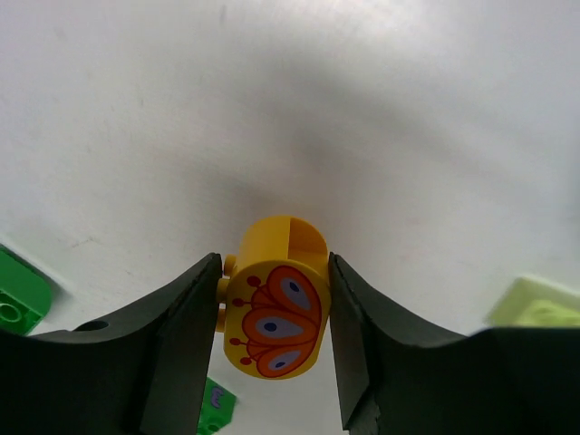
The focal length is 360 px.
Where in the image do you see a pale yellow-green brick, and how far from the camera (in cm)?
(535, 304), 17.7 cm

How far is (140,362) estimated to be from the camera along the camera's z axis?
0.066 m

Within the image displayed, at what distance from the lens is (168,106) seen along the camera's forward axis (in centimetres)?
16.0

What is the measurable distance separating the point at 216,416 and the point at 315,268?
0.155m

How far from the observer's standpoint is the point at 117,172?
0.175 meters

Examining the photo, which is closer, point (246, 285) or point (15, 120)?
point (246, 285)

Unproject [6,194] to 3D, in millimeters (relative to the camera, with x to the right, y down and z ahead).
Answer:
(-149, -15, 184)

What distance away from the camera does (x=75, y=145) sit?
0.170 m

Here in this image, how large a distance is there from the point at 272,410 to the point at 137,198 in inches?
6.85

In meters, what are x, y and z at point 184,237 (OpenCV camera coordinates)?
(-0.057, 0.008, 0.190)

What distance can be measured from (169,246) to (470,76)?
16.7cm

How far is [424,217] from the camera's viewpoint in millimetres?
177

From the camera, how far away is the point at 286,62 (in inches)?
5.85

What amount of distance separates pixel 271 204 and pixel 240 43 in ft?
0.241

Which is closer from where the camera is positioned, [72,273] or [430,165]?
[430,165]

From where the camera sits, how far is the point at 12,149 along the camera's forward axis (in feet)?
0.566

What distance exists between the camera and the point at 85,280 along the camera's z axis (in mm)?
207

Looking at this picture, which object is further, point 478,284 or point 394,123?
point 478,284
